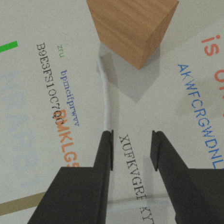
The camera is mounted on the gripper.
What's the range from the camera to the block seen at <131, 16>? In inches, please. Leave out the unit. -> 3.2
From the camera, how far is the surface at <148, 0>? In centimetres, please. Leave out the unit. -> 8.1
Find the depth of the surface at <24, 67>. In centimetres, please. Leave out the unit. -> 14.3
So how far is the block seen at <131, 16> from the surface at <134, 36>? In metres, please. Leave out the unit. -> 0.013
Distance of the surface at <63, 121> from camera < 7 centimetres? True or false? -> false
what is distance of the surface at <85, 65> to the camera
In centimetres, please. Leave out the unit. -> 13.5
